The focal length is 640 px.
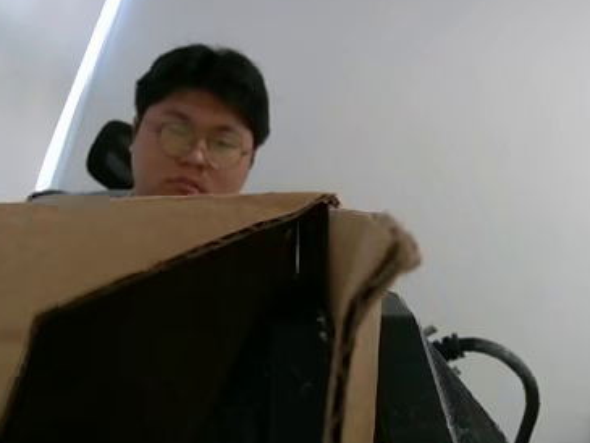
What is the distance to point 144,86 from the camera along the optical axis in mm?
894

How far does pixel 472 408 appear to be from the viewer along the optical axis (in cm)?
6.9

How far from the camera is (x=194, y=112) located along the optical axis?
0.88 meters

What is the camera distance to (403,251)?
2.69 inches

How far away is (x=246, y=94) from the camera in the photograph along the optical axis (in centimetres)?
89.0

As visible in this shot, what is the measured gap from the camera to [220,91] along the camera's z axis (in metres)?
0.88

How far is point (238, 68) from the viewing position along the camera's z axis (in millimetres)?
889

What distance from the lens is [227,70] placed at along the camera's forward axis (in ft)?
2.90
